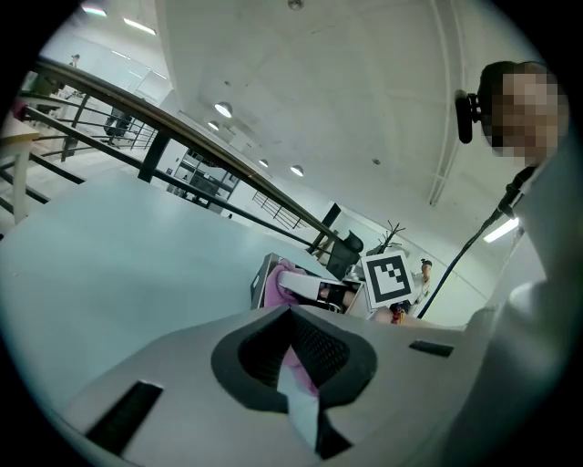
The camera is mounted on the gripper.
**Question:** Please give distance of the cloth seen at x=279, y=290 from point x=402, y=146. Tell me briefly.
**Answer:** That's roughly 344 centimeters.

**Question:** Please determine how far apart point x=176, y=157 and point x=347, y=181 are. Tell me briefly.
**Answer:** It's about 621 centimeters.

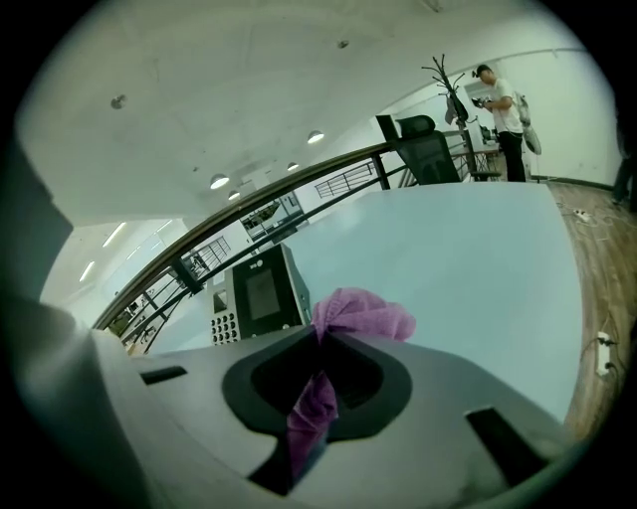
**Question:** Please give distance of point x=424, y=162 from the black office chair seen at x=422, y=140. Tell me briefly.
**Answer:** That's roughly 18 centimeters.

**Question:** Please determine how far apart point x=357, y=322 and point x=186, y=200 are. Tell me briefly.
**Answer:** It's about 524 centimeters.

